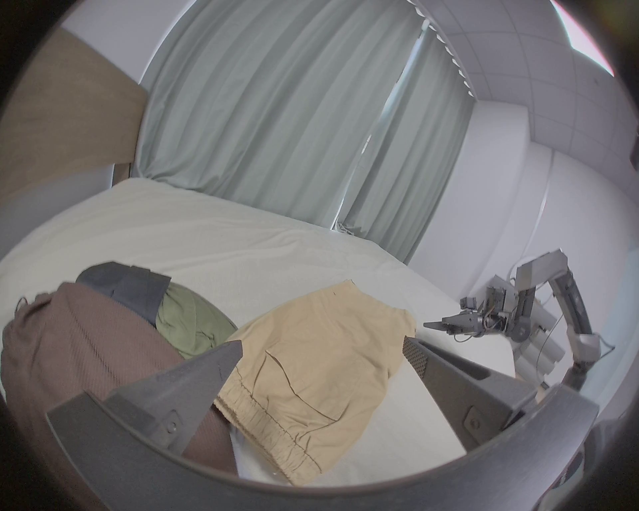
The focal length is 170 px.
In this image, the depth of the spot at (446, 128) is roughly 135.8 centimetres.
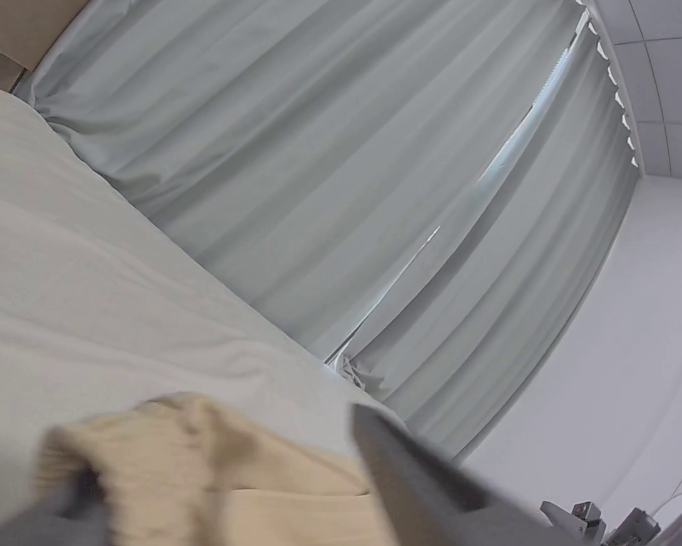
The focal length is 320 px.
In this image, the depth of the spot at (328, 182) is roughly 105.2 centimetres.
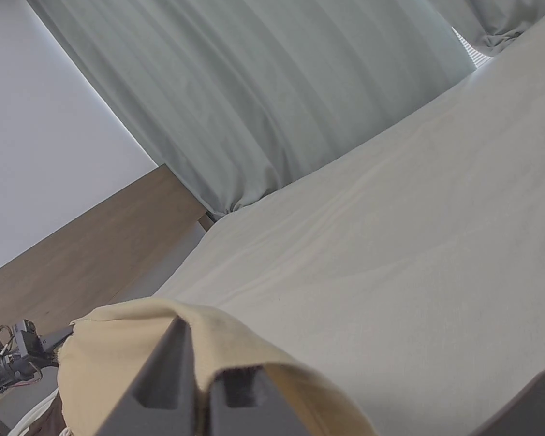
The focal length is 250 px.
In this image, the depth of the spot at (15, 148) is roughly 76.1 centimetres.
